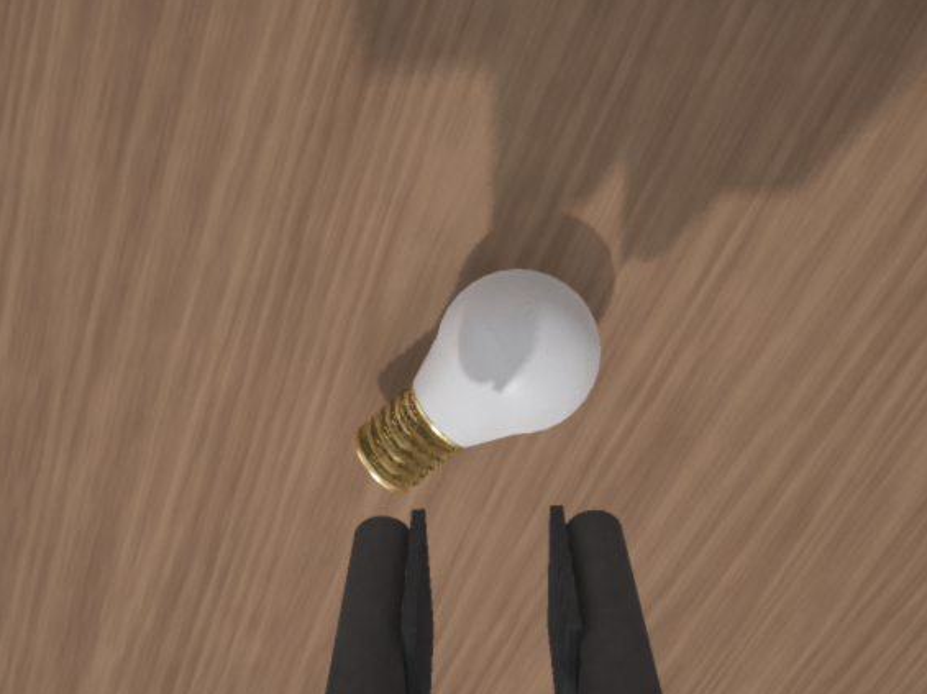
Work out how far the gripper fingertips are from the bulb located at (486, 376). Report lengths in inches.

1.7 inches

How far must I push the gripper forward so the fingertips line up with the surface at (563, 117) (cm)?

7.4 centimetres

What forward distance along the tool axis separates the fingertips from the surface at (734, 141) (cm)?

7.5 centimetres

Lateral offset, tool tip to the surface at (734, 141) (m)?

Right: 0.048 metres

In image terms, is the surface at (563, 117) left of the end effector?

No

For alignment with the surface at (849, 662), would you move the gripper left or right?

Right

